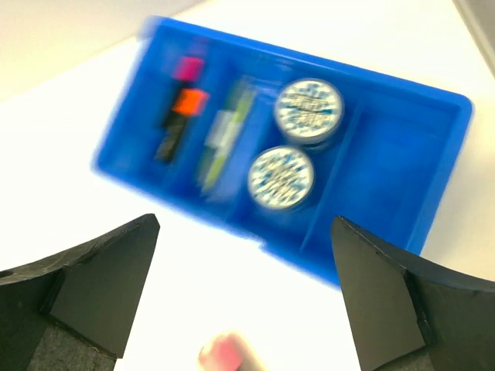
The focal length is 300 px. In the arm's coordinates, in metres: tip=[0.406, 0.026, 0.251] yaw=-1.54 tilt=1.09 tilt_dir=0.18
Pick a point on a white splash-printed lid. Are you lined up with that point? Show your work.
White splash-printed lid: at (281, 177)
Where the gripper would land if it went straight down: (302, 234)
Offset right in the picture ≈ -0.009 m
Offset up in the picture ≈ 0.052 m
Picture right, in the arm's axes = (cos(yaw), sin(yaw)) = (cos(-1.54), sin(-1.54)) = (0.031, -1.000)
Picture up, in the arm's axes = (-sin(yaw), cos(yaw)) = (1.000, 0.031)
Move = offset right × picture right + offset up × picture up = -0.009 × (0.031, -1.000) + 0.052 × (1.000, 0.031) = (0.052, 0.011) m
Goal = tip + move = (0.406, 0.026) + (0.052, 0.011) = (0.458, 0.037) m
Length of the move = √(0.052² + 0.011²) = 0.053 m
Lined up (within 0.02 m)? 0.053 ≥ 0.02, so no
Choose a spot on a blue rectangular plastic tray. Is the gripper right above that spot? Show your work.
Blue rectangular plastic tray: at (382, 178)
Where the gripper would land if it went straight down: (302, 234)
Offset right in the picture ≈ 0.091 m
Offset up in the picture ≈ 0.063 m
Picture right, in the arm's axes = (cos(yaw), sin(yaw)) = (cos(-1.54), sin(-1.54)) = (0.031, -1.000)
Picture up, in the arm's axes = (-sin(yaw), cos(yaw)) = (1.000, 0.031)
Move = offset right × picture right + offset up × picture up = 0.091 × (0.031, -1.000) + 0.063 × (1.000, 0.031) = (0.066, -0.089) m
Goal = tip + move = (0.406, 0.026) + (0.066, -0.089) = (0.472, -0.063) m
Length of the move = √(0.066² + (-0.089)²) = 0.111 m
Lined up (within 0.02 m)? 0.111 ≥ 0.02, so no
